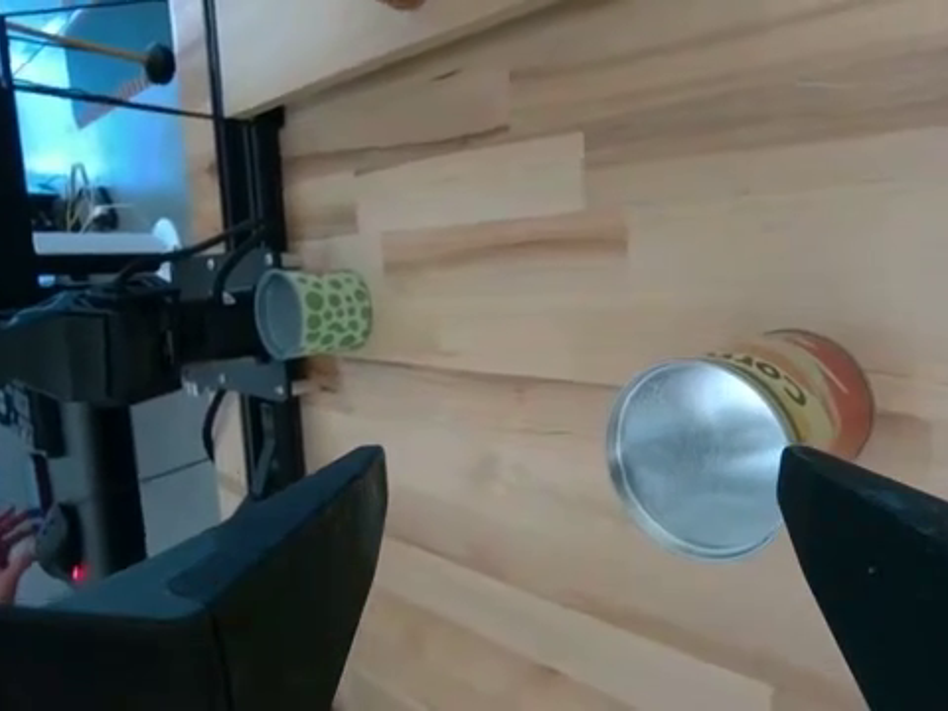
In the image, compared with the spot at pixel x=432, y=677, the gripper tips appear higher.
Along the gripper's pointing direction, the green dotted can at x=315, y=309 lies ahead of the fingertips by 32.8 centimetres.
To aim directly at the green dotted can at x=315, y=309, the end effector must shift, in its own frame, down.
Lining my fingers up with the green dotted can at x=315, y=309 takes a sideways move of 15.9 centimetres left.
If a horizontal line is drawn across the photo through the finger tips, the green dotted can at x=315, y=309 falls above it.
